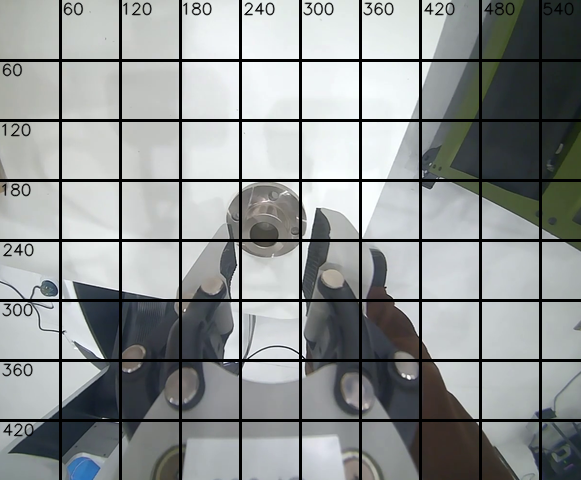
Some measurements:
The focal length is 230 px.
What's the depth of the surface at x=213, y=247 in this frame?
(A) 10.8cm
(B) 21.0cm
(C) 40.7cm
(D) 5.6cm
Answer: A
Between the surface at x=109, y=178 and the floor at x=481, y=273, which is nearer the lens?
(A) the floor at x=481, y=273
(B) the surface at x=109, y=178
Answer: B
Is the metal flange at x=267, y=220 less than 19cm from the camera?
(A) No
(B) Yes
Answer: B
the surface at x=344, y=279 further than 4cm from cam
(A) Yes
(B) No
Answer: A
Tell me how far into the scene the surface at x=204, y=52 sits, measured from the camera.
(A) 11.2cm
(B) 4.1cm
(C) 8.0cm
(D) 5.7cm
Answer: A
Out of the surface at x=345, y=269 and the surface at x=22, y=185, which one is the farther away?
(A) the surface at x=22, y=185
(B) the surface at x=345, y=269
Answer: A
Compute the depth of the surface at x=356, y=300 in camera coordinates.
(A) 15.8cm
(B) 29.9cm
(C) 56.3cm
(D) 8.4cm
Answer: D
